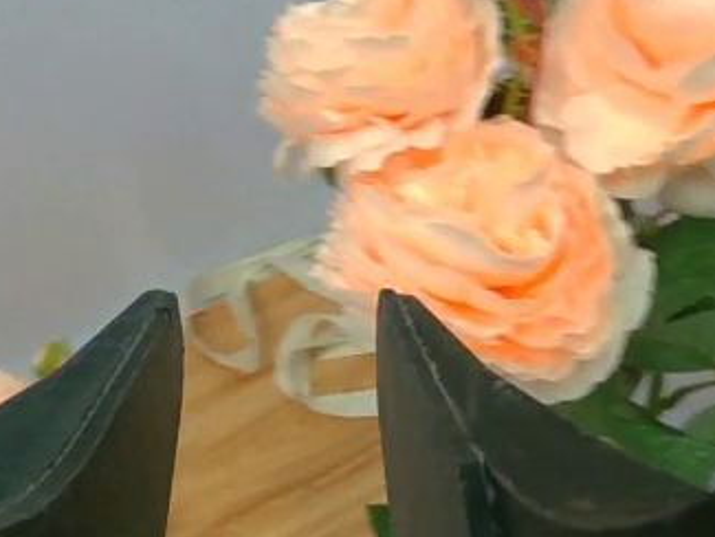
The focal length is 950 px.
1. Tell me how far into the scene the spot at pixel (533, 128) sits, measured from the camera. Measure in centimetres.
22.7
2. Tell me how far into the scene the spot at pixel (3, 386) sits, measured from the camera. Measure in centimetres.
61.1
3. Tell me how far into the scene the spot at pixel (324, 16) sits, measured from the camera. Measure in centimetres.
21.9
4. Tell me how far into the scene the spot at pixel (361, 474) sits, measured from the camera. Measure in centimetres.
64.3
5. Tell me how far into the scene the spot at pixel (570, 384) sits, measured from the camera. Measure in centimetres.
20.9
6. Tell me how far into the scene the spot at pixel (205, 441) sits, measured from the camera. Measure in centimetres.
68.4
